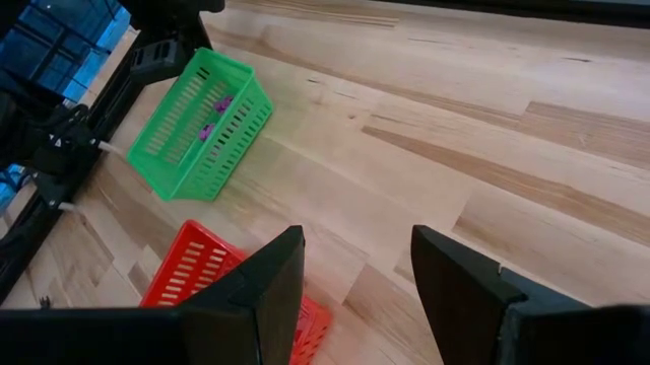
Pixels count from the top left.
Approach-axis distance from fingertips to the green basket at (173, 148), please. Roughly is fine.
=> Approximately 0.28 metres.
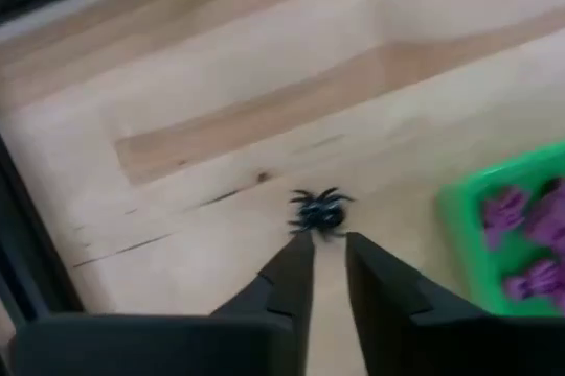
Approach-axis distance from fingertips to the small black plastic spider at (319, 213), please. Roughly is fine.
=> Approximately 0.06 metres.
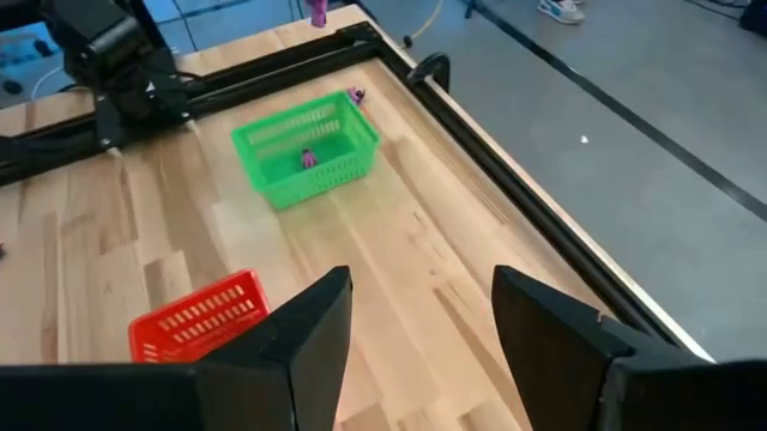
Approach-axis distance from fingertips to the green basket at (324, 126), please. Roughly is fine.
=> Approximately 0.43 metres.
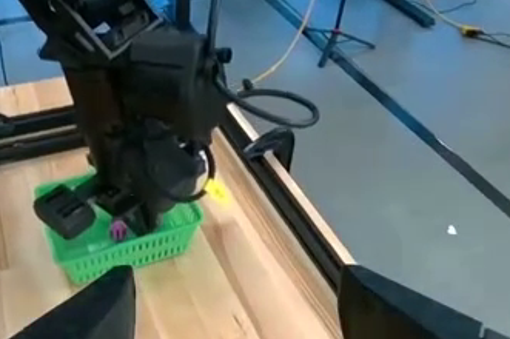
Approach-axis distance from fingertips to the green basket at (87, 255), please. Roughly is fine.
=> Approximately 0.34 metres.
